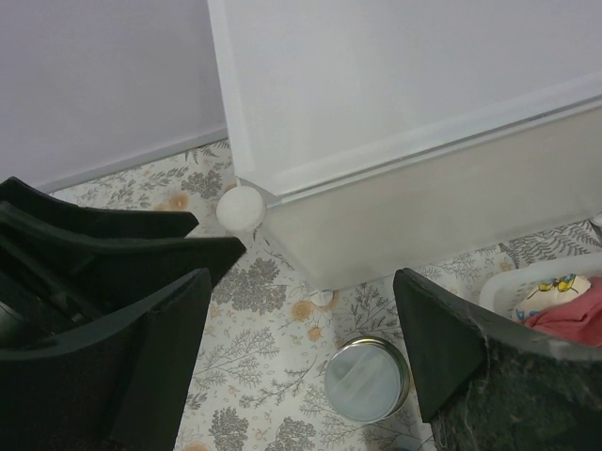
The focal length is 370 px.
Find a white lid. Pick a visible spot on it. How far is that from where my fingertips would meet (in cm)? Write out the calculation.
Where the fingertips would meet: pixel (302, 275), depth ≈ 14.9 cm
White lid: pixel (362, 384), depth ≈ 33.1 cm
Forward = object depth − fingertip depth = 33.1 − 14.9 = 18.2 cm
Right of the fingertips ≈ 5.3 cm
Down from the fingertips ≈ 12.1 cm
Distance = √(forward² + right² + down²) = √(18.2² + 5.3² + 12.1²) = 22.5 cm
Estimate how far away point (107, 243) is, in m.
0.173
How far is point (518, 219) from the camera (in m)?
0.435
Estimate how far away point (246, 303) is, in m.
0.573
